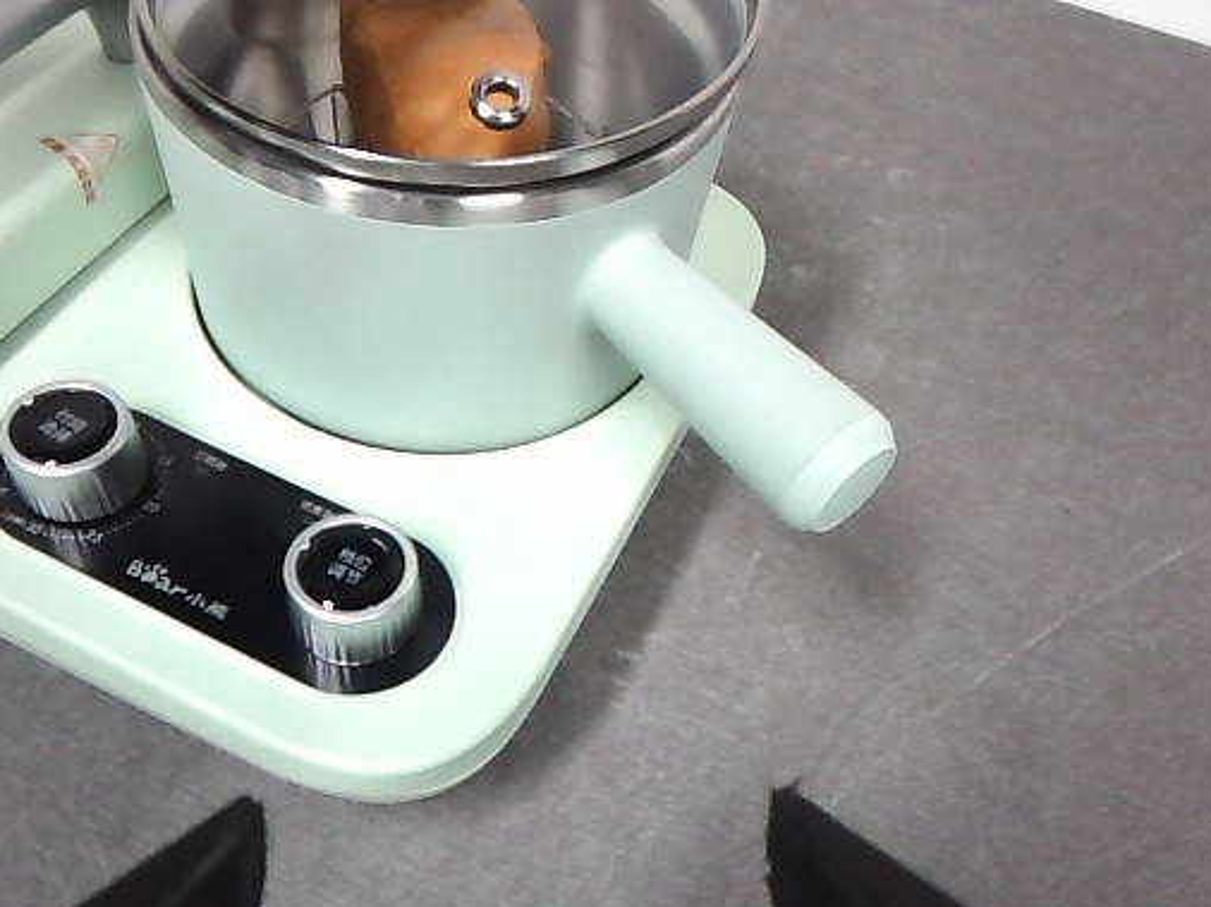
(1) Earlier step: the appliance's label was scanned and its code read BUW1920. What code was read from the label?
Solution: BUW1920
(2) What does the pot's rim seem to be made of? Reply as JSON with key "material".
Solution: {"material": "metal"}
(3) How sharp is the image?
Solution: Slightly soft and grainy
(4) To grasp the handle at x=735, y=386, what opening width is needed? Answer in cm. Return JSON.
Solution: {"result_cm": 2.9}
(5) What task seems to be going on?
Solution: A gripper seems to be working near a small pot on a cooking appliance, perhaps to handle the pot or its contents.
